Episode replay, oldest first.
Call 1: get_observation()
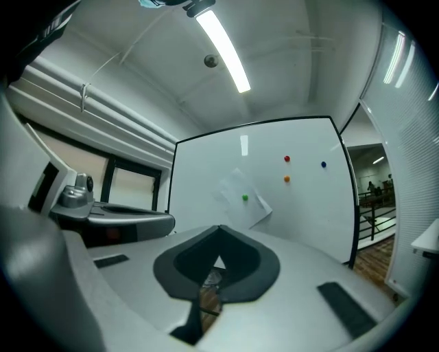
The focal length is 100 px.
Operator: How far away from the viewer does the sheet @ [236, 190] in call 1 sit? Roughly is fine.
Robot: 2 ft
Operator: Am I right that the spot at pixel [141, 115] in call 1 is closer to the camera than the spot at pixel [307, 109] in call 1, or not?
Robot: Yes
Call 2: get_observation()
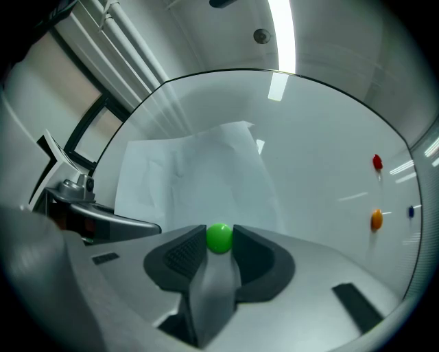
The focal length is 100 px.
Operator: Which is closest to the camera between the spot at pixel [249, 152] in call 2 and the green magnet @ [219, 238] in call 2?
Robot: The green magnet @ [219, 238] in call 2
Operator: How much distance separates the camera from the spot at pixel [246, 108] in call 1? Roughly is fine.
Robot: 7 ft
